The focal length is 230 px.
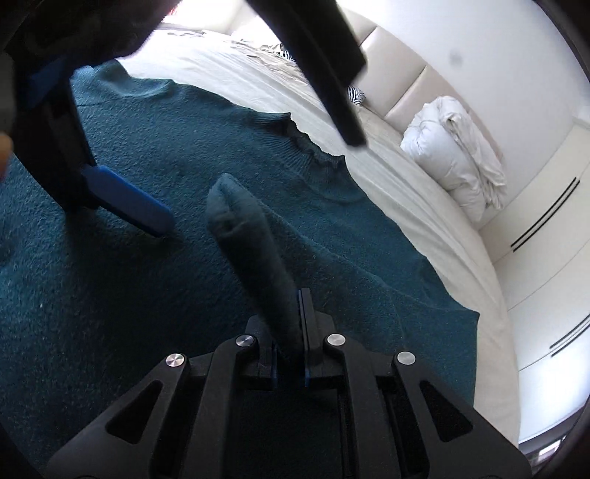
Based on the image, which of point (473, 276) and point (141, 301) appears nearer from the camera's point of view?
point (141, 301)

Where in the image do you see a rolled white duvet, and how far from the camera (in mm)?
(450, 147), 773 mm

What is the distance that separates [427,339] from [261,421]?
185mm

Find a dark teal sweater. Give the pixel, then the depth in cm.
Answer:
[110, 294], 8.9 cm

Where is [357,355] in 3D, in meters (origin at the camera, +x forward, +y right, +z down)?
(0.065, 0.022, 0.037)

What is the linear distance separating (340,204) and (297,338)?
0.185 metres

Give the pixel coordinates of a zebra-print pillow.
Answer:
(353, 93)

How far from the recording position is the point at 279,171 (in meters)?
0.218

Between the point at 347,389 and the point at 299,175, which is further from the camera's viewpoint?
the point at 299,175

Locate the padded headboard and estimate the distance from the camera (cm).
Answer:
[398, 84], 127.5 cm

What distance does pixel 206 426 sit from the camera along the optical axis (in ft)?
0.121

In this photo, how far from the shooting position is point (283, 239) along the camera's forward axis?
0.163m

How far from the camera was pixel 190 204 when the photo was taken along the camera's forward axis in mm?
146

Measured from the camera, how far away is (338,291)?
163 mm

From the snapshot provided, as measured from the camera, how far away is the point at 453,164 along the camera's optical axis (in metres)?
0.800

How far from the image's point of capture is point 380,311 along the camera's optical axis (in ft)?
0.560

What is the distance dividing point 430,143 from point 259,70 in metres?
0.779

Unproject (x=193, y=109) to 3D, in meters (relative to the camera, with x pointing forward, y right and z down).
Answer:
(0.206, -0.104, -0.143)

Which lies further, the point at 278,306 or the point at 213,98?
the point at 213,98

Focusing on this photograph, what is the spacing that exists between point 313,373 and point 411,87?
6.220 feet

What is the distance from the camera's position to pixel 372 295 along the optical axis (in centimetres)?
17.6
